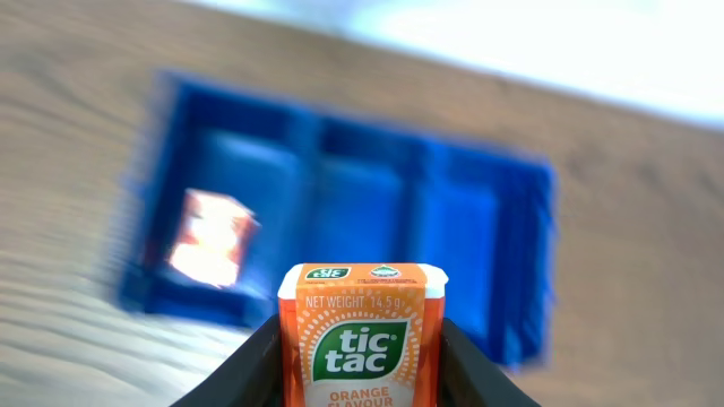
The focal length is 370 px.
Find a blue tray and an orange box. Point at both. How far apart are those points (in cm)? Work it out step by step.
Blue tray: pixel (365, 193), depth ≈ 34.1 cm
Orange box: pixel (360, 310), depth ≈ 6.9 cm
Offset in the image plane ≈ 3.1 cm
Depth offset = 34.1 - 6.9 = 27.2 cm
Straight-line distance = sqrt(offset in the image plane^2 + depth offset^2) = sqrt(3.1^2 + 27.2^2) = 27.4 cm
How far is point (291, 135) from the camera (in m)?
0.302
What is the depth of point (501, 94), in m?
0.398
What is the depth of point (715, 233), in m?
0.415
